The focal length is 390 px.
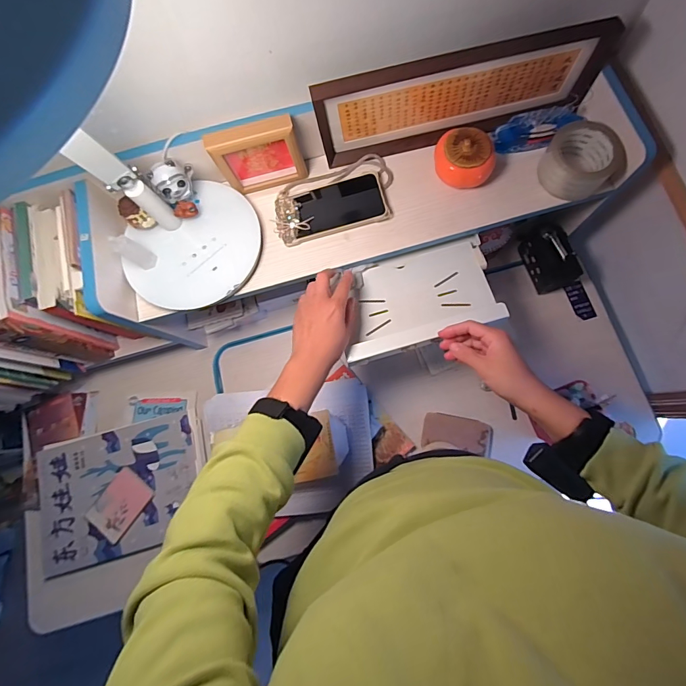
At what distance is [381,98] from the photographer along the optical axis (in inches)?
19.89

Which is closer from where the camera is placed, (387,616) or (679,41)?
(387,616)

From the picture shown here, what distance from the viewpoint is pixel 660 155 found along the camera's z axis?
0.536 m

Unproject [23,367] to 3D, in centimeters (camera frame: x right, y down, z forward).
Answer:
(-47.7, 3.1, 64.2)

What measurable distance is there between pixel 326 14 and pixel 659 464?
60.3cm

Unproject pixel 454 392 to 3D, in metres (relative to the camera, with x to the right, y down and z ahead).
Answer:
(0.217, 0.091, 0.758)

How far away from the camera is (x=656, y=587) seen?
0.219 metres

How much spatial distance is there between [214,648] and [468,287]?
48.8cm

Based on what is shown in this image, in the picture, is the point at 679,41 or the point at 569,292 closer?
the point at 679,41

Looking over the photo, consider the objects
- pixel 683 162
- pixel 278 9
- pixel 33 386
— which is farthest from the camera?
pixel 33 386

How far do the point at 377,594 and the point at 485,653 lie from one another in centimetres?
6.8

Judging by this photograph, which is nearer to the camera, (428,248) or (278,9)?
(278,9)

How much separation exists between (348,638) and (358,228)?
481mm

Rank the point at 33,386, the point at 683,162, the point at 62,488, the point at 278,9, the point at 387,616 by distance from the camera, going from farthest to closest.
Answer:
the point at 62,488
the point at 33,386
the point at 683,162
the point at 278,9
the point at 387,616

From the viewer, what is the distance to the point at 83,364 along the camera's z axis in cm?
73.6

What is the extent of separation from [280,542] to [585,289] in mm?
742

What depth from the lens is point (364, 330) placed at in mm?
589

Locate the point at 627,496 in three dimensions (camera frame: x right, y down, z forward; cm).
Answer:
(28.3, 14.9, 38.9)

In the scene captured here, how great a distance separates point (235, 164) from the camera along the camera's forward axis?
0.578 metres

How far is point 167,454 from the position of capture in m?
0.779

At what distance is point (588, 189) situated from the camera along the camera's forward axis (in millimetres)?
536

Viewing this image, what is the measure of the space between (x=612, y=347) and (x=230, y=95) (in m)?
0.779

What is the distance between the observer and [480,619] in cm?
23.3
